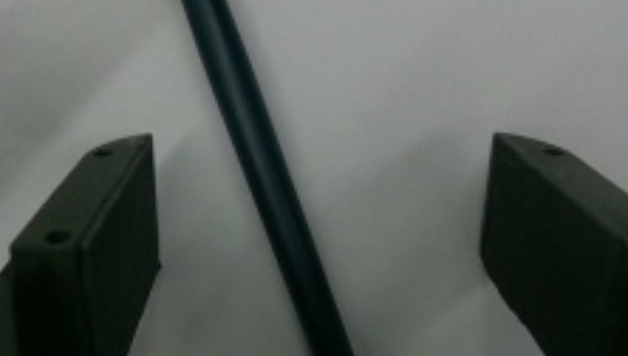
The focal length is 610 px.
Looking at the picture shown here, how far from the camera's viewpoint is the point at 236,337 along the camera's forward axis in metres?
0.106

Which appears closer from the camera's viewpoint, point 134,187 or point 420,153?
point 134,187

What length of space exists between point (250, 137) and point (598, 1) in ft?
0.229

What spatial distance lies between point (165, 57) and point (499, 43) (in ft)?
0.202

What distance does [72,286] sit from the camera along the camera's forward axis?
64mm

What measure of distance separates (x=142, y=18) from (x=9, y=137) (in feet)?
0.107

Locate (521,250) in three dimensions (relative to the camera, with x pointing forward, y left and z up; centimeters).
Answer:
(8.5, -2.8, -0.9)

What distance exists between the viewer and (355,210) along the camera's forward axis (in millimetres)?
109

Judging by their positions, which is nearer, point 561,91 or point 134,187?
point 134,187

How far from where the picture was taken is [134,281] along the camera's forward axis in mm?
79

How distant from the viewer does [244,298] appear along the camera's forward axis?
10.7 centimetres

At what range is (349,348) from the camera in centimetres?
10.6

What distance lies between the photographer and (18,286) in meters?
0.064

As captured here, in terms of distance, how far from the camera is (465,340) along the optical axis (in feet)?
0.355

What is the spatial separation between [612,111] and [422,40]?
0.036 metres

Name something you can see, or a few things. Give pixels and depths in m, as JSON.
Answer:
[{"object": "handle", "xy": [241, 94], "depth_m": 0.107}]

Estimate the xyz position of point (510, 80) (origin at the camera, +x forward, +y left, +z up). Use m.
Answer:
(0.113, -0.036, 0.018)
